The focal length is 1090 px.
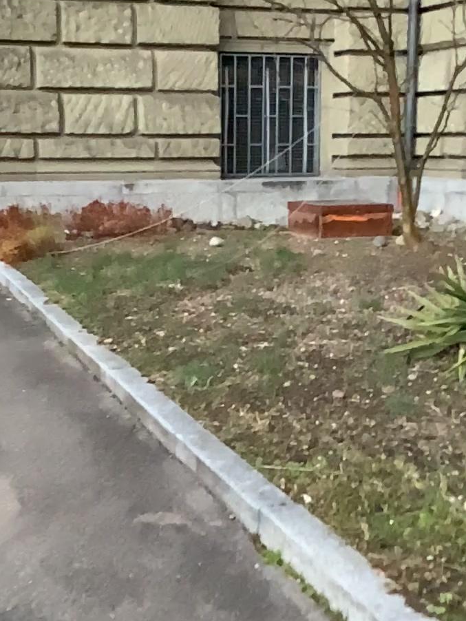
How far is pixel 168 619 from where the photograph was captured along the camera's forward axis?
3211mm

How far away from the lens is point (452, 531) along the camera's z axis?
3602 mm

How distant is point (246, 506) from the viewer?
3893 mm

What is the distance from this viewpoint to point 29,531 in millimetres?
3878

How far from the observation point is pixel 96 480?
4.41 metres

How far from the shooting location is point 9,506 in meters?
4.13

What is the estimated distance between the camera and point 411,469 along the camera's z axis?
422 cm
